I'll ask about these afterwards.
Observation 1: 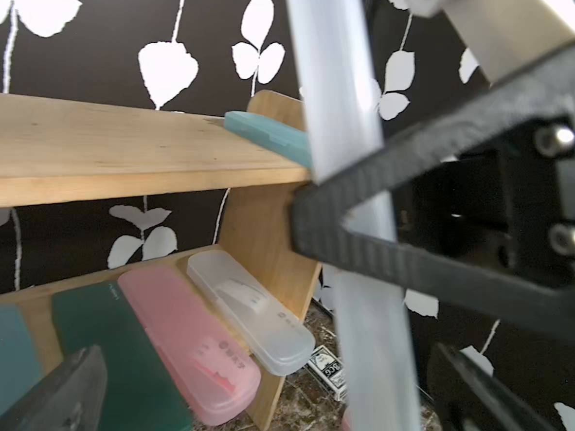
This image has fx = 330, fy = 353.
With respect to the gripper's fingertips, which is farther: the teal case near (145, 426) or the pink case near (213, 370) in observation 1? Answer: the pink case
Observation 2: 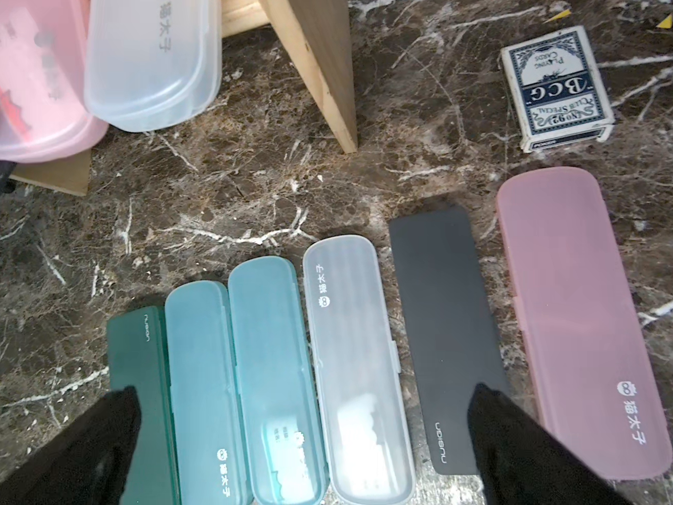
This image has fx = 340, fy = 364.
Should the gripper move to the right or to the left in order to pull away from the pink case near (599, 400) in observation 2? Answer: left
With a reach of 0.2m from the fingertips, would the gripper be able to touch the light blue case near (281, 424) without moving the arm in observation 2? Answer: nope
